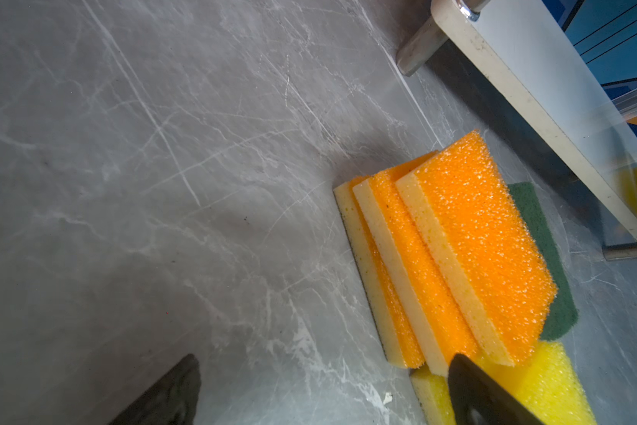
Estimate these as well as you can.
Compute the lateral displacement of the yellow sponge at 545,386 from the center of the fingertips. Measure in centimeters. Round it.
right: 12 cm
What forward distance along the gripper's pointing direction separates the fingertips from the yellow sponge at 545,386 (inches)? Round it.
1 in
